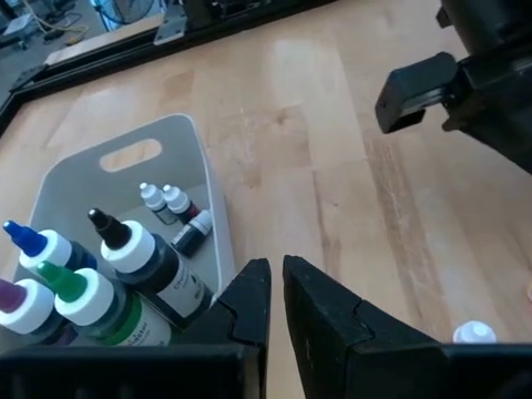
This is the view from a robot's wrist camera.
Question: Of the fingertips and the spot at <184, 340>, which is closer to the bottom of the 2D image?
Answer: the spot at <184, 340>

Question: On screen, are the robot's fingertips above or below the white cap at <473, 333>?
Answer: above

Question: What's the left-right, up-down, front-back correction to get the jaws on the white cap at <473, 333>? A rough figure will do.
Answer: right 4 inches, down 2 inches, forward 2 inches

